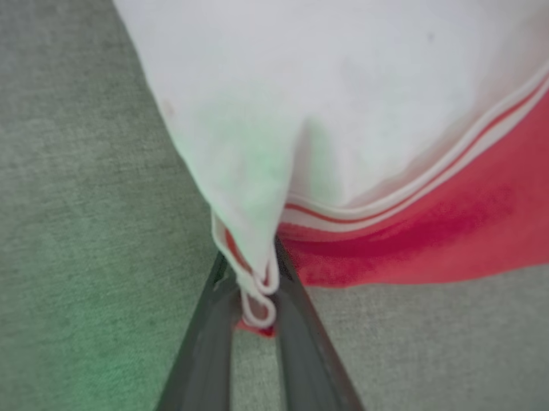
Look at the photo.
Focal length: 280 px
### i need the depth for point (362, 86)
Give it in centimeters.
I'd estimate 8.4 cm.

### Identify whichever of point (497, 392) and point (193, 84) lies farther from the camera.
Point (497, 392) is farther.

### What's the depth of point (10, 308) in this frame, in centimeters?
The depth is 7.4 cm.

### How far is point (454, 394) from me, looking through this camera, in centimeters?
The depth is 12.2 cm.

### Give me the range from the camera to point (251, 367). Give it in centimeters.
9.6 cm or so.

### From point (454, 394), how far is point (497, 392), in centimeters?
2.5 cm or so.

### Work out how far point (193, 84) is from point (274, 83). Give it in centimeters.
~2.3 cm

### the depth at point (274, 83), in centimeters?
Roughly 7.8 cm from the viewpoint.

